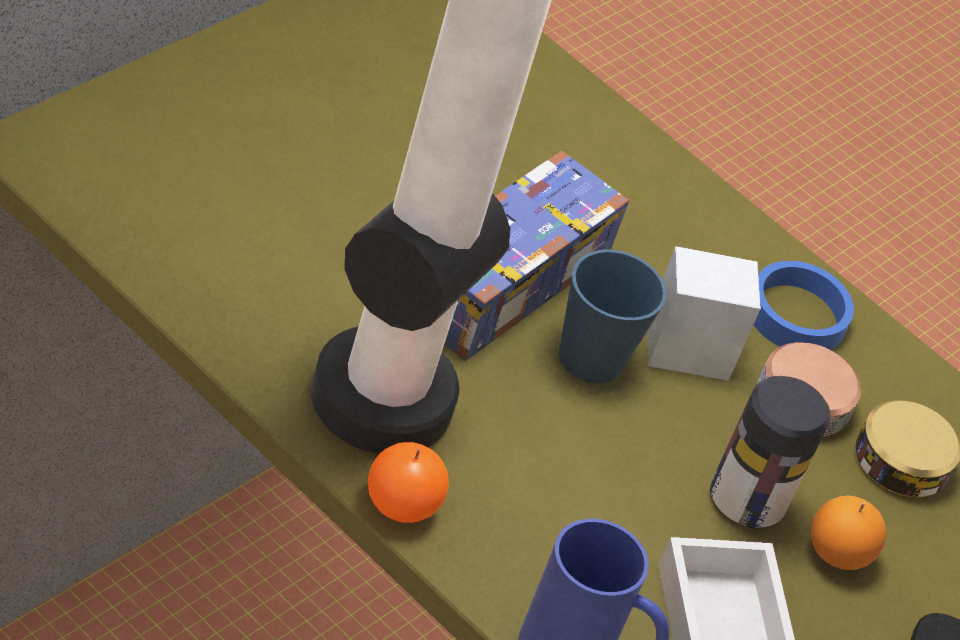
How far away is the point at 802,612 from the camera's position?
2087 mm

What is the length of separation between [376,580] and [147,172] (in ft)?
3.052

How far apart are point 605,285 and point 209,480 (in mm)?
962

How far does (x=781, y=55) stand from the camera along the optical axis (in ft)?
12.932

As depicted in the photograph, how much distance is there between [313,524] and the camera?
122.18 inches

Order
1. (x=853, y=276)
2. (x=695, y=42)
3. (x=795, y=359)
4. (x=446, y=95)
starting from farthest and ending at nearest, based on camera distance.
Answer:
1. (x=695, y=42)
2. (x=853, y=276)
3. (x=795, y=359)
4. (x=446, y=95)

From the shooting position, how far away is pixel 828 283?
233.4 centimetres

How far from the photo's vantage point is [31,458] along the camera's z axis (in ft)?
8.854

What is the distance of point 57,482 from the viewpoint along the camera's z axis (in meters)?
2.775

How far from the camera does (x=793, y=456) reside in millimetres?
2069

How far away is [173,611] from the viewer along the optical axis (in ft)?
9.739

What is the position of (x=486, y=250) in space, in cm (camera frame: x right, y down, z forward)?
(0.5, -5.3, 199.7)

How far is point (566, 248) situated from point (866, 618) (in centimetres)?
40.2

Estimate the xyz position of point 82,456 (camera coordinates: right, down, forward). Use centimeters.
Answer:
(-42.4, 14.6, 277.8)

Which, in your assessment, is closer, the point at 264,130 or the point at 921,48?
the point at 264,130

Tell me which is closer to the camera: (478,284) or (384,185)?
(478,284)

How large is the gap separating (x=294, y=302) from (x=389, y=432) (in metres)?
0.179

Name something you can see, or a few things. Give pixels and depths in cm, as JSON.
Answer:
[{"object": "can", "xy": [769, 451], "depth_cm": 206.8}]
